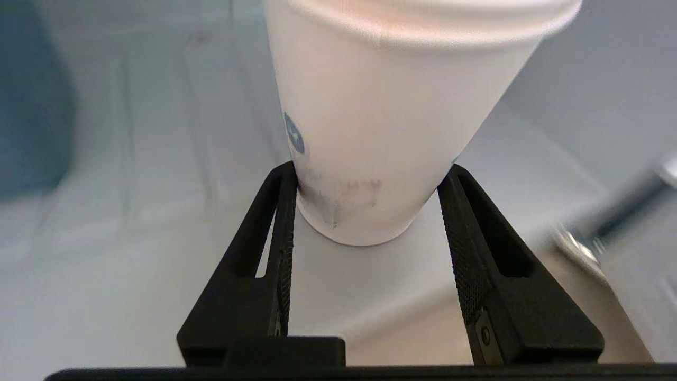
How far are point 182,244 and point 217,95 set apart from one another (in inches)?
3.93

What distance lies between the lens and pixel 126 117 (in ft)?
0.613

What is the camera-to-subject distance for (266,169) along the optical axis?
0.172 m

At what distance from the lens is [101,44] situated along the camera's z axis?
0.727 feet

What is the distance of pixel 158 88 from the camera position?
0.668 ft

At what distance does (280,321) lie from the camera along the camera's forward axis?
0.082m

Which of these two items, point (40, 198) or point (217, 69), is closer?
point (40, 198)

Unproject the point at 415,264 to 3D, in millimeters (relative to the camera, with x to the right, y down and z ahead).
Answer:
(35, 34, 159)

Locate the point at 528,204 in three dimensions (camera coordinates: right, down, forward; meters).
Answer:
(0.098, 0.008, 0.179)

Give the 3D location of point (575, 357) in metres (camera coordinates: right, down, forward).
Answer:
(0.047, 0.034, 0.068)

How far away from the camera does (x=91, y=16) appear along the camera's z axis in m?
0.220

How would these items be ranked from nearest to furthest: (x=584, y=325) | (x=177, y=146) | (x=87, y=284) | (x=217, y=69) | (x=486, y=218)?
(x=584, y=325) < (x=486, y=218) < (x=87, y=284) < (x=177, y=146) < (x=217, y=69)

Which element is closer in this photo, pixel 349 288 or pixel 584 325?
pixel 584 325

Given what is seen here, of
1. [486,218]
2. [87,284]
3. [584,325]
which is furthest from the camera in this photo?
[87,284]

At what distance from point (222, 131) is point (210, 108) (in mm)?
21

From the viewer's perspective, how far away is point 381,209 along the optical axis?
112 millimetres

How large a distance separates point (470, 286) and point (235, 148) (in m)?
0.134

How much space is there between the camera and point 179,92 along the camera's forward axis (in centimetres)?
20.3

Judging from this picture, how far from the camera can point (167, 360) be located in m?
0.122

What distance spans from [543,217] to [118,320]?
19.8cm

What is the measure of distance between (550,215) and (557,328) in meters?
0.131

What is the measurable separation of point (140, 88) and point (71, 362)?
14.9 centimetres

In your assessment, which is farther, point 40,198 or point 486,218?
point 40,198
